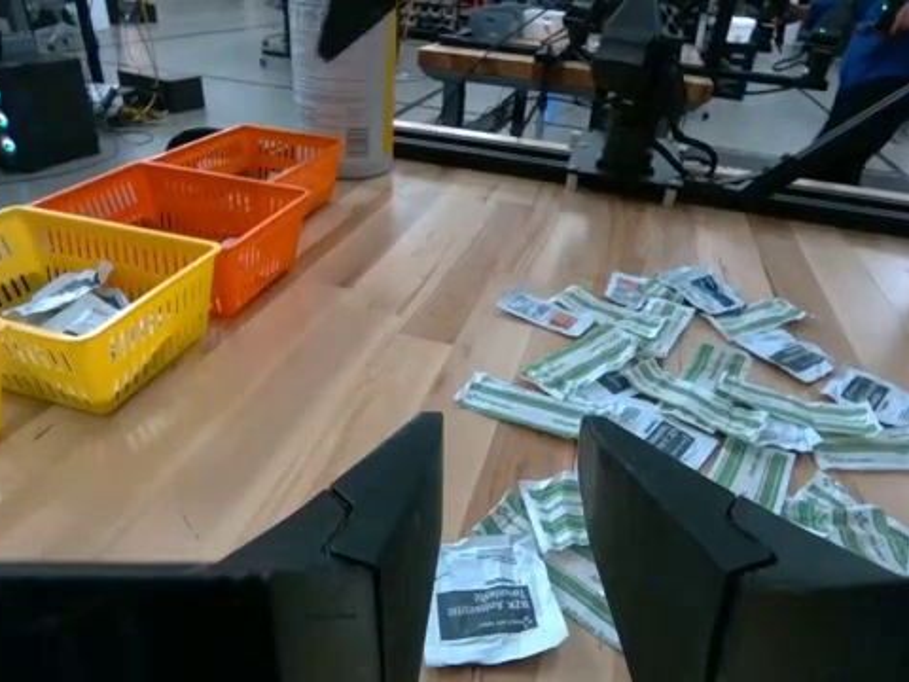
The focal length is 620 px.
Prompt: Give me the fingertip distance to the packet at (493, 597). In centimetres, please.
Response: 15.1

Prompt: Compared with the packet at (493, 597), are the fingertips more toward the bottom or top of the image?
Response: top

